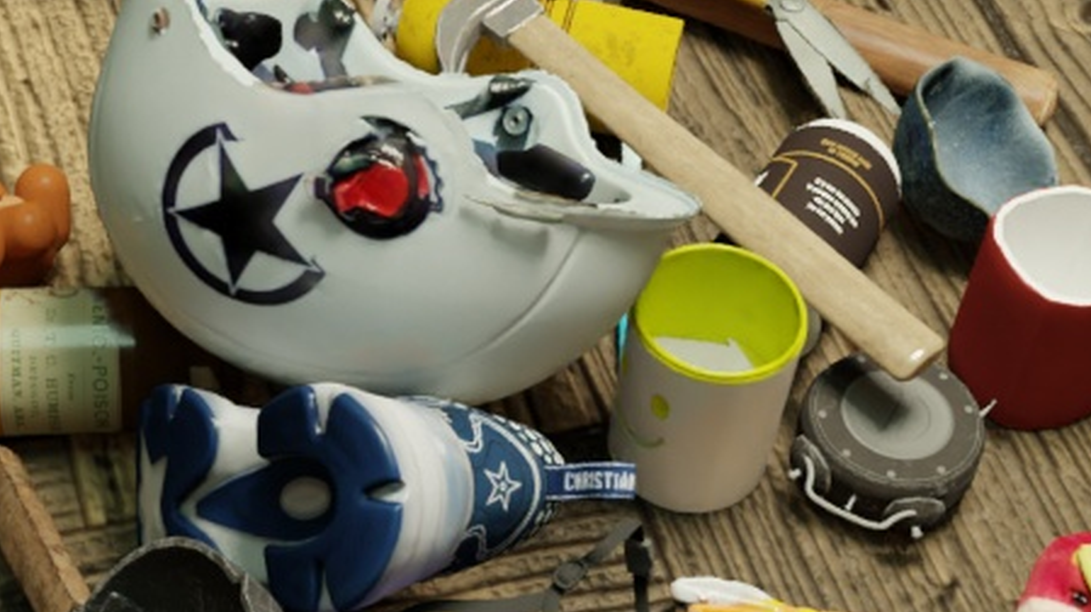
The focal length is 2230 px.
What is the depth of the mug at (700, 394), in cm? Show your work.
Opposite edges: (744, 249), (659, 507)
True size across the line of sight: about 12.9 cm
Size in the image = sqrt((744 - 659)^2 + (507 - 249)^2) = 272 px
Depth = focal length * true size / size in the image = 2230 * 12.9 / 272 = 105.8 cm
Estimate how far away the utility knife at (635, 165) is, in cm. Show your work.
Opposite edges: (628, 147), (623, 357)
True size across the line of sight: about 10.8 cm
Size in the image = sqrt((628 - 623)^2 + (357 - 147)^2) = 210 px
Depth = focal length * true size / size in the image = 2230 * 10.8 / 210 = 114.7 cm
